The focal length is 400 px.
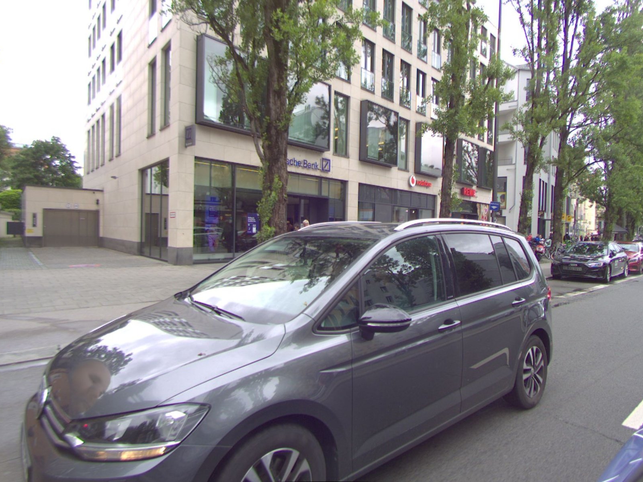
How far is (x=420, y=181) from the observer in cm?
2584

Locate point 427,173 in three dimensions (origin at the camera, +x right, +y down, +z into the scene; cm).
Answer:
(715, -436, 2665)

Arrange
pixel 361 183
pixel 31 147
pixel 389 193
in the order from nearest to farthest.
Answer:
pixel 361 183 → pixel 389 193 → pixel 31 147

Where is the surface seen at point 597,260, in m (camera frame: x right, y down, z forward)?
(9.64, 0.67, 13.83)

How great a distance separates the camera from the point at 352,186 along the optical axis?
69.6ft

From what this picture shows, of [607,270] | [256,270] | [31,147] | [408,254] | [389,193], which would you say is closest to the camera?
[408,254]

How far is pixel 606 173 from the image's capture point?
37.5 meters

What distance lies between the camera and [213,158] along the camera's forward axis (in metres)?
15.6

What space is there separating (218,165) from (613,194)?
39.4 m

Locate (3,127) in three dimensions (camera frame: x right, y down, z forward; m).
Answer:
(-22.12, -7.57, 27.93)

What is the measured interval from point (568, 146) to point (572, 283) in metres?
16.2

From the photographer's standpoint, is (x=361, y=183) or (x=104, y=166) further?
(x=104, y=166)

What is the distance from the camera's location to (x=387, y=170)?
76.8 ft

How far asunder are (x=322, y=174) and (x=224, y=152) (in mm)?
5515

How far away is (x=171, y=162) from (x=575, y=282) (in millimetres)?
14813

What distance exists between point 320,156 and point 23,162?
243 ft

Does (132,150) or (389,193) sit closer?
(132,150)

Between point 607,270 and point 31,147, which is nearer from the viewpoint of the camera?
point 607,270

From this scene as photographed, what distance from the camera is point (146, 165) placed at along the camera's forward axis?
1777 centimetres

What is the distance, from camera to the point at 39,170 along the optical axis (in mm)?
71279

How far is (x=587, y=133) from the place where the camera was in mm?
25226

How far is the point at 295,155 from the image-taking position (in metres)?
18.3

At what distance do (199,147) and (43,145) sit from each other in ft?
242
